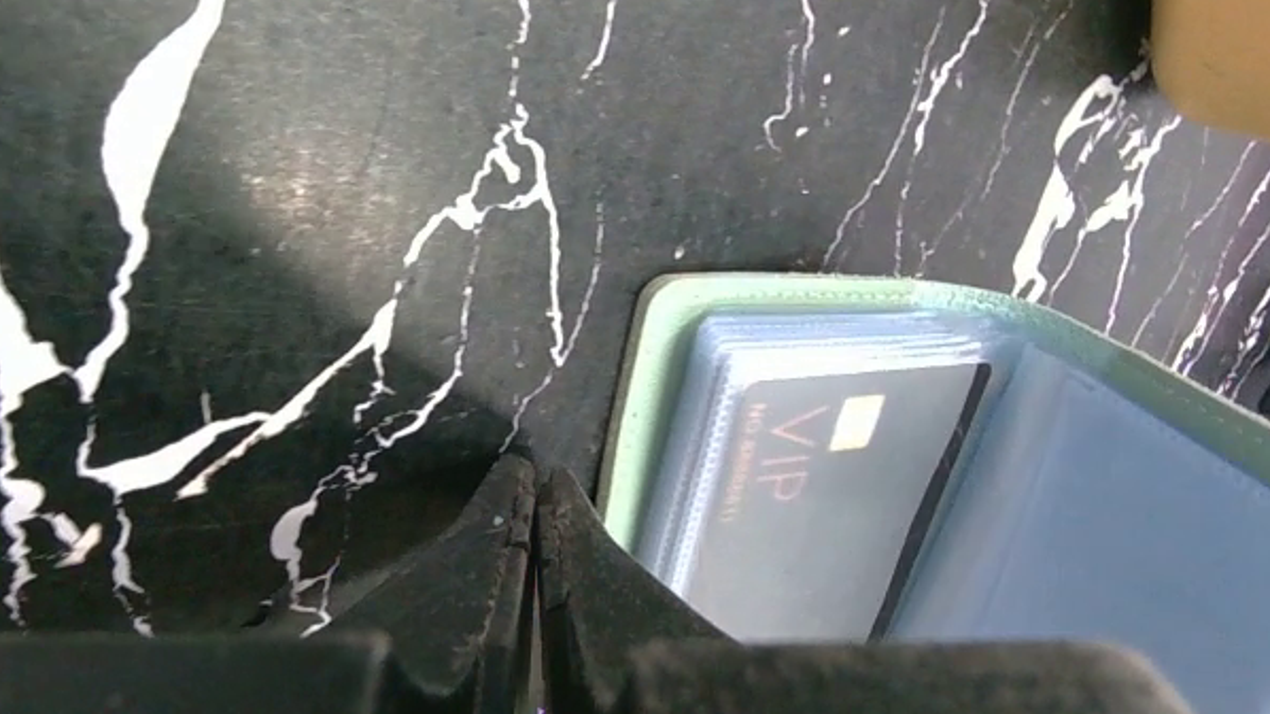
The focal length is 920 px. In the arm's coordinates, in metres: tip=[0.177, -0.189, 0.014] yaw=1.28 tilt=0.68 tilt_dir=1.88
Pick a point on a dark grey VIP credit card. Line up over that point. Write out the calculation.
Dark grey VIP credit card: pixel (842, 487)
Going straight down, the gripper lands at: (524, 470)
Gap right in the picture: about 0.058 m
Gap up in the picture: about -0.015 m
Picture right, in the arm's axes = (cos(yaw), sin(yaw)) = (cos(1.28), sin(1.28)) = (0.287, 0.958)
Picture up, in the arm's axes = (-sin(yaw), cos(yaw)) = (-0.958, 0.287)
Move = gap right * picture right + gap up * picture up = 0.058 * (0.287, 0.958) + (-0.015) * (-0.958, 0.287) = (0.031, 0.051) m
Goal = tip + move = (0.177, -0.189) + (0.031, 0.051) = (0.208, -0.138) m
Distance to move = sqrt(0.031^2 + 0.051^2) = 0.060 m
Lined up before moving (within 0.02 m)? 0.060 >= 0.02, so no
